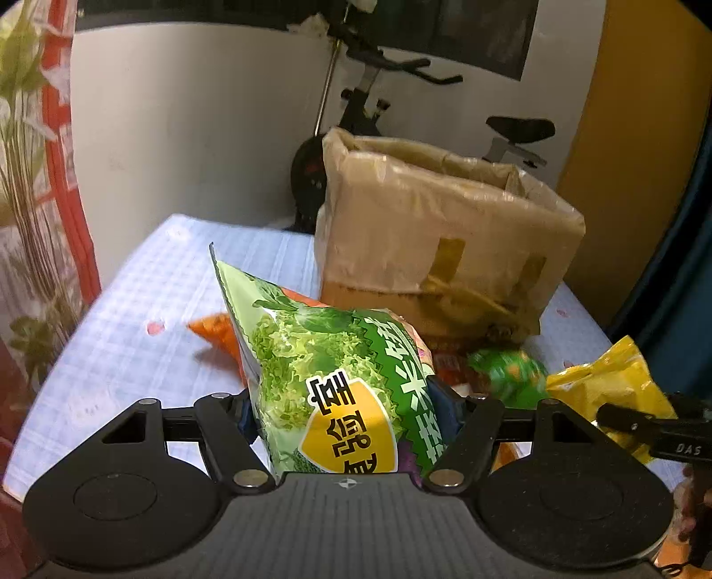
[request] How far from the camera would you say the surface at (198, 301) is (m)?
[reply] It's roughly 0.435 m from the lens.
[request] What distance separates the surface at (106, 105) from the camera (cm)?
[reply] Around 69.8 cm.
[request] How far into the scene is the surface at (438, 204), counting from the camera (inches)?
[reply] Maybe 11.7 in.
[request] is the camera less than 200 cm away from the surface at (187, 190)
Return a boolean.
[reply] True
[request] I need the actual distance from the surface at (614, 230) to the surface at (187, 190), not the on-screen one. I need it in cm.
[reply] About 142.1 cm, straight-line.
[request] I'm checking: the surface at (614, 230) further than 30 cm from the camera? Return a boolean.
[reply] True
